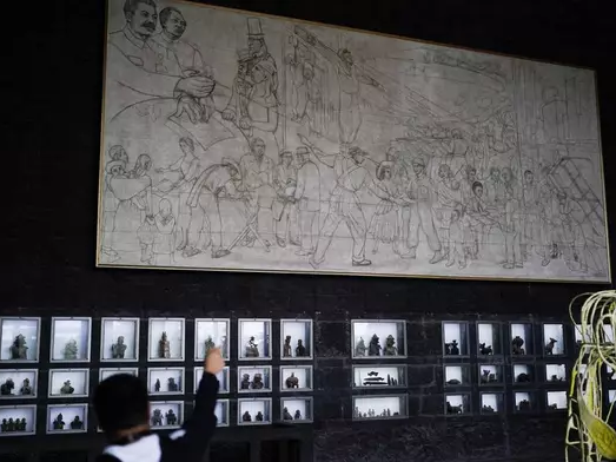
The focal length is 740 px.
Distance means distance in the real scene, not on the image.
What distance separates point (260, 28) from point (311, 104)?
1193 millimetres

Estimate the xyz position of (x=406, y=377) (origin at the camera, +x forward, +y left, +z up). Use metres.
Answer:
(9.99, -1.33, -1.98)

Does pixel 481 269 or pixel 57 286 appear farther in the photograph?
pixel 481 269

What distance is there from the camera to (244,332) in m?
9.27

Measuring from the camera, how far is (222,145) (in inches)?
374

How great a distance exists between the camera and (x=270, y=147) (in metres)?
9.72

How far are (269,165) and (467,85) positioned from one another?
11.2 ft

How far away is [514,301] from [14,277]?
6.77m

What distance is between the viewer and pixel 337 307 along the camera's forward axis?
385 inches

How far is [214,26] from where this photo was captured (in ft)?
31.8

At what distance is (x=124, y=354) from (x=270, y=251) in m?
2.16

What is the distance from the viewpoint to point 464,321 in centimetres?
1043

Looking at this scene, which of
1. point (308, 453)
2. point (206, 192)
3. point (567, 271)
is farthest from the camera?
point (567, 271)

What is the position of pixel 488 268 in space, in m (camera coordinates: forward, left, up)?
(10.63, -2.59, -0.53)

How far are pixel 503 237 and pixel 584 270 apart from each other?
1.53 m

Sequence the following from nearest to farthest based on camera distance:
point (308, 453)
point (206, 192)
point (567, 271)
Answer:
point (308, 453) → point (206, 192) → point (567, 271)

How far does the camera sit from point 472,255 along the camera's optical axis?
1055cm

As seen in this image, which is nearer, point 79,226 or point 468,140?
point 79,226

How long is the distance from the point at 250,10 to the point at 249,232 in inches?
119

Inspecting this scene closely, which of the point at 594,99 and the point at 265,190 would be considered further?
the point at 594,99

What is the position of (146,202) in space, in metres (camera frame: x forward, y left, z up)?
(8.99, 1.93, 0.35)

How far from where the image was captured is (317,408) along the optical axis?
9463 millimetres

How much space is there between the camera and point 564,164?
1142 centimetres
